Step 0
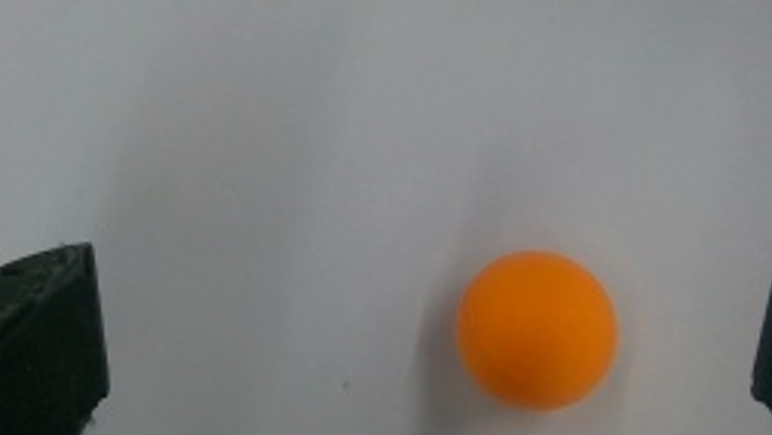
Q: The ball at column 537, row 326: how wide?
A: roughly 3.9 cm
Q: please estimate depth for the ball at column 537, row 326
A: roughly 15.7 cm
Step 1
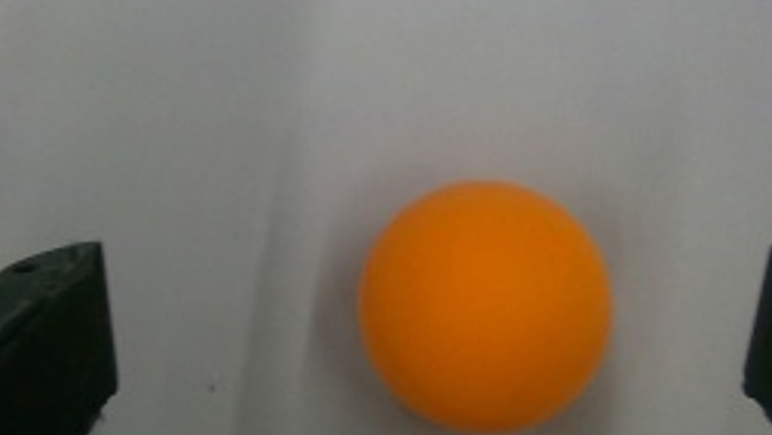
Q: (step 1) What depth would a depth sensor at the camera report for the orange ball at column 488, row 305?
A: roughly 9.4 cm
